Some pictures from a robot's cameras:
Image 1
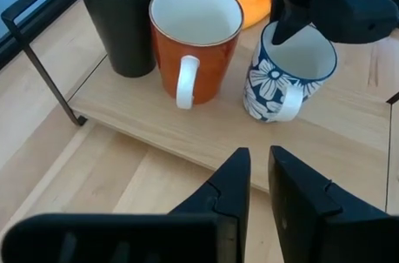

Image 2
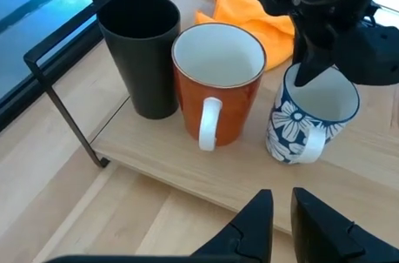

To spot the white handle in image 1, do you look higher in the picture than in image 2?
Yes

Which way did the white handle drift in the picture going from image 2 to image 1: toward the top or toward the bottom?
Toward the top

